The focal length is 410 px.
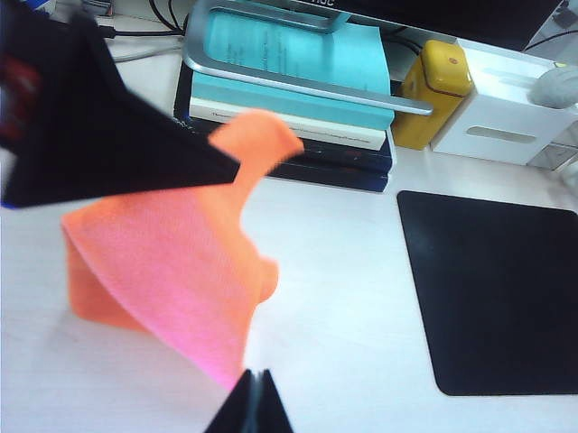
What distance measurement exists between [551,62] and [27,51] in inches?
29.16

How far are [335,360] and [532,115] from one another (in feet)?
1.453

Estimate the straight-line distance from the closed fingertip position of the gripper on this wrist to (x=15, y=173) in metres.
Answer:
0.093

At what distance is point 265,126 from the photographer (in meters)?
0.279

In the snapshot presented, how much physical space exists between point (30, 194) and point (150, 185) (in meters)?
0.041

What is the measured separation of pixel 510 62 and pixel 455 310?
1.235 feet

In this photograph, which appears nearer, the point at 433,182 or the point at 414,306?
the point at 414,306

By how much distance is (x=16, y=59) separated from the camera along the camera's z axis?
0.108 metres

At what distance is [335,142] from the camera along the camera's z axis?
21.17 inches

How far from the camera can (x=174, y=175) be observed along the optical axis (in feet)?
0.543

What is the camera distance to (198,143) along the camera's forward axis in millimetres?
168

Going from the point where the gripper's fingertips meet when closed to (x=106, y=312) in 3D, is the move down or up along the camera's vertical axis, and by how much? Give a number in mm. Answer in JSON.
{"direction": "down", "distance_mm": 55}

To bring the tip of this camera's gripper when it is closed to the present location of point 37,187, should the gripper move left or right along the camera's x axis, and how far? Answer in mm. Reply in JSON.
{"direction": "left", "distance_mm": 72}

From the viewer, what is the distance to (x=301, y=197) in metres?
0.542

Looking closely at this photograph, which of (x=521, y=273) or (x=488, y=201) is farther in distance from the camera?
(x=488, y=201)

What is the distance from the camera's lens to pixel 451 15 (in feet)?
1.580

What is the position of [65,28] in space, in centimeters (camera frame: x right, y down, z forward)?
(-6.5, -5.3, 11.7)

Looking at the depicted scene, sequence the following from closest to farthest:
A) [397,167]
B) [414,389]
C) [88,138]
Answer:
1. [88,138]
2. [414,389]
3. [397,167]

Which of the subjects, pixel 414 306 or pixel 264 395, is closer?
pixel 264 395

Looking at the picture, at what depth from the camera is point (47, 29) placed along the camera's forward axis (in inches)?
4.42

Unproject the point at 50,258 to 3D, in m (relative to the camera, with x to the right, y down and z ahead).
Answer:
(-0.248, 0.044, 0.419)

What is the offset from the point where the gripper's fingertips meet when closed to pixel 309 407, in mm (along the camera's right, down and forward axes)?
(24, 152, 310)

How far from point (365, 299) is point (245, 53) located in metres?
0.333

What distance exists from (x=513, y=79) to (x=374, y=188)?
0.253 meters

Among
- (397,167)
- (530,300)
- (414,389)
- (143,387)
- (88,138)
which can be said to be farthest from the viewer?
(397,167)

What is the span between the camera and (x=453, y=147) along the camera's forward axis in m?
0.643

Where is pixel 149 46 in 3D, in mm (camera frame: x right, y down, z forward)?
(-216, -252, 616)
